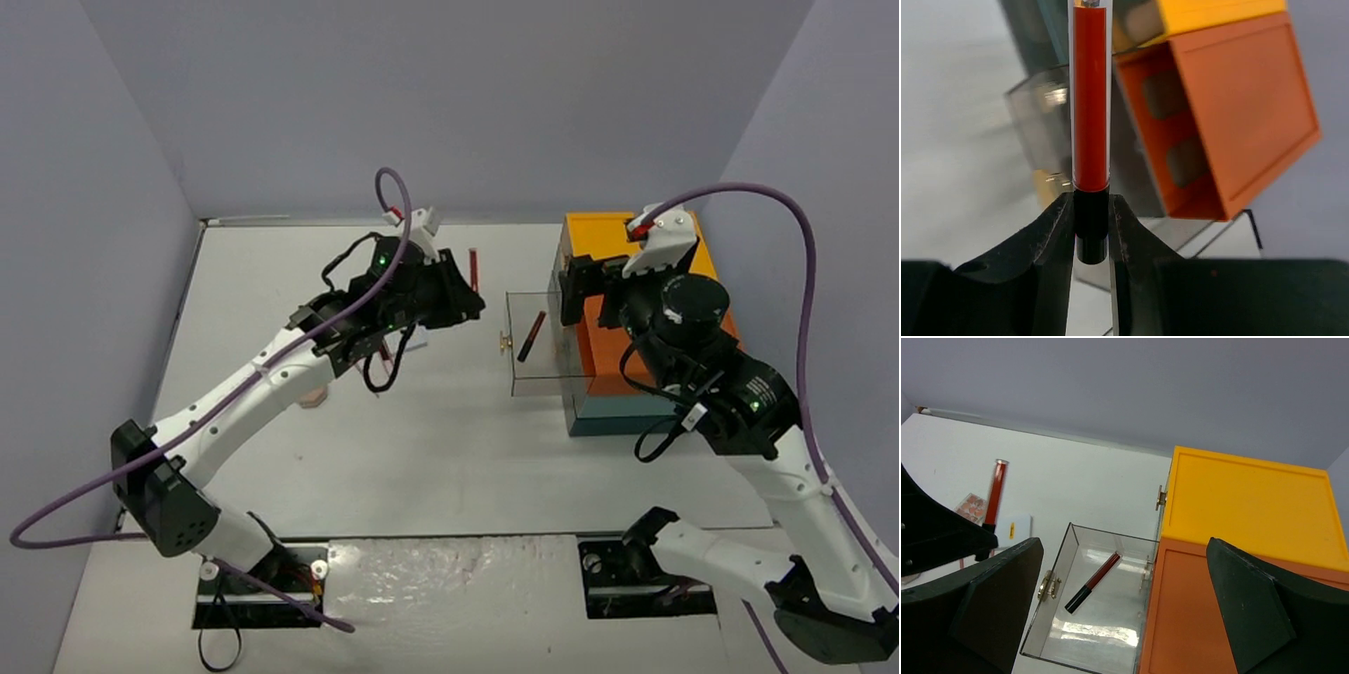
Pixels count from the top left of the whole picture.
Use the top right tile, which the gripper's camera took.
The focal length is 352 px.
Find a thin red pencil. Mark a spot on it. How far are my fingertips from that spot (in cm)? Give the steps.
Where the fingertips would meet: at (1092, 200), depth: about 14.9 cm
Thin red pencil: at (1090, 92), depth: about 11.0 cm
Ahead = object depth - fingertip depth = 11.0 - 14.9 = -3.9 cm
Right of the fingertips: about 0.1 cm
Down from the fingertips: about -3.8 cm
Distance = sqrt(ahead^2 + right^2 + down^2) = sqrt((-3.9)^2 + 0.1^2 + (-3.8)^2) = 5.4 cm
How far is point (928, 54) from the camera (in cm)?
37.9
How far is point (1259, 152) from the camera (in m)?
0.336
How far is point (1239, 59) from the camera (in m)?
0.331
